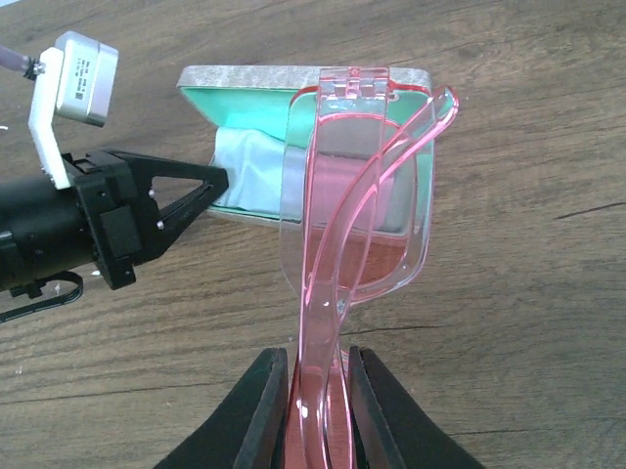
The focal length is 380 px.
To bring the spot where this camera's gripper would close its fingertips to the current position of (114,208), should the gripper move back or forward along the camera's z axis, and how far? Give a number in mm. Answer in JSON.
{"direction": "forward", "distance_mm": 106}

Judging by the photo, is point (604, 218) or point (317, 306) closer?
point (317, 306)

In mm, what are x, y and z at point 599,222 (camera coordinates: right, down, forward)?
(174, -7, 228)

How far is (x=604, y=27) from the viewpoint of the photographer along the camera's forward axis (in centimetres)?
28.0

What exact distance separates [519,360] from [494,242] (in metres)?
0.071

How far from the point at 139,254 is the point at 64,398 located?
5.33 inches

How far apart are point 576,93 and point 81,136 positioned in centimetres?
43.0

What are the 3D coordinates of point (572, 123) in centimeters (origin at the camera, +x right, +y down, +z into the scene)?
(17.8, -7.5, 25.7)

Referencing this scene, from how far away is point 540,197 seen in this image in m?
0.242

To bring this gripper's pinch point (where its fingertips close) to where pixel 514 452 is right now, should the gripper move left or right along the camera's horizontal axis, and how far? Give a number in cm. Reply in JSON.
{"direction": "right", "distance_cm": 10.3}

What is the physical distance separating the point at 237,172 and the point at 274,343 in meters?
0.129

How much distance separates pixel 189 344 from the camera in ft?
0.858

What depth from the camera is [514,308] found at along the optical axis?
0.221 meters

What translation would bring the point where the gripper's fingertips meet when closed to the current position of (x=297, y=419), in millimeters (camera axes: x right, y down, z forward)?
(-5, 14, 5)

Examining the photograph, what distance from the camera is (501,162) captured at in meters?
0.258

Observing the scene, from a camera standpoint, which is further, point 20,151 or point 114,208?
point 20,151

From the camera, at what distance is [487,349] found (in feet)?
0.709

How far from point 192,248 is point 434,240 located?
177mm

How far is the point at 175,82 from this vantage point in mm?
374

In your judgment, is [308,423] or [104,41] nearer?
[308,423]

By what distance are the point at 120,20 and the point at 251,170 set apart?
0.314m

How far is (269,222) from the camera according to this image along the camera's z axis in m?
0.279

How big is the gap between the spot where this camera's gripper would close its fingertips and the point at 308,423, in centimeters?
1.6

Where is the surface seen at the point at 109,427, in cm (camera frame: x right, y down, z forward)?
(-13.5, 12.9, 25.2)

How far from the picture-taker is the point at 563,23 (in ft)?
0.952

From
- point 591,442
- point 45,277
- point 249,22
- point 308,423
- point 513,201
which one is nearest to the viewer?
point 308,423

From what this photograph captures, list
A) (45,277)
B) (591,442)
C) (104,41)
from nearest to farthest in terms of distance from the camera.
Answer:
(591,442), (45,277), (104,41)
